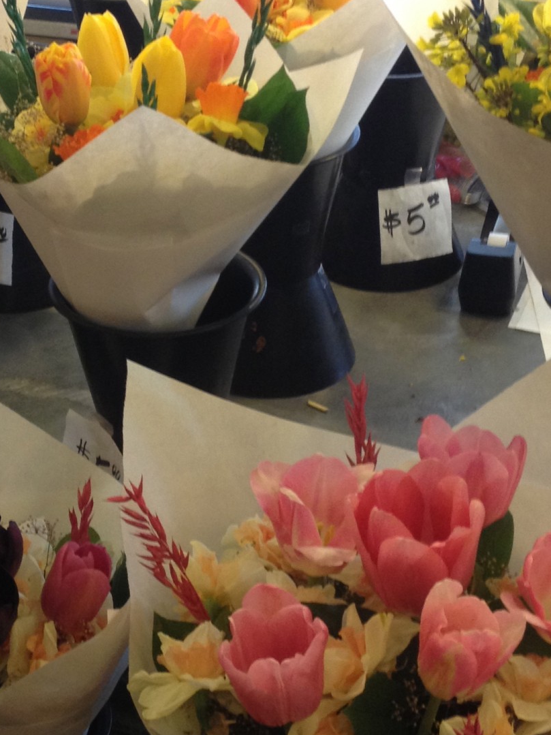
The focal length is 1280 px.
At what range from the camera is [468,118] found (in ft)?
3.45

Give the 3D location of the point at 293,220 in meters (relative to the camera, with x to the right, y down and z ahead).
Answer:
(0.02, -0.16, 1.35)

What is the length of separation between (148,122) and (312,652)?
16.8 inches

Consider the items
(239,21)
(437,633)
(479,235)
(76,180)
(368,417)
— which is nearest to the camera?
(437,633)

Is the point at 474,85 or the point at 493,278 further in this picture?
the point at 493,278

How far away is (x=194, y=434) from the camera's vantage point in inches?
34.1

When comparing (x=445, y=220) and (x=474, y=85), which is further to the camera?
(x=445, y=220)

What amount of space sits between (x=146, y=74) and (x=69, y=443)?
33cm

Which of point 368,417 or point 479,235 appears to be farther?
point 479,235

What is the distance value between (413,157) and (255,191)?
0.62m

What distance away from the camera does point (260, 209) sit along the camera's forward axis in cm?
106

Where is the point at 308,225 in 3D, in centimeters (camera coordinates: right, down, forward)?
(3, -15, 137)

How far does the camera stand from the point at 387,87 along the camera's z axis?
153cm

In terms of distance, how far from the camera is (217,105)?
1.06m

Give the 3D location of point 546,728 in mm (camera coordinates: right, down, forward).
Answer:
(142, 191, 698)

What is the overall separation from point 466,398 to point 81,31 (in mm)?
625

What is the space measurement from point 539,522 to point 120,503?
27 centimetres

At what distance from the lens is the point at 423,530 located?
723 millimetres

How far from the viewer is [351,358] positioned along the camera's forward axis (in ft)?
4.91

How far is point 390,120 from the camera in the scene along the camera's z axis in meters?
1.56

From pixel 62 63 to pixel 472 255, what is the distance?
717mm

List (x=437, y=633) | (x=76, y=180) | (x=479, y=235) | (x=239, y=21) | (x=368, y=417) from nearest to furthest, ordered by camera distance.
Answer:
(x=437, y=633) < (x=76, y=180) < (x=239, y=21) < (x=368, y=417) < (x=479, y=235)

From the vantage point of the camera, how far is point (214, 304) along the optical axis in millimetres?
1163
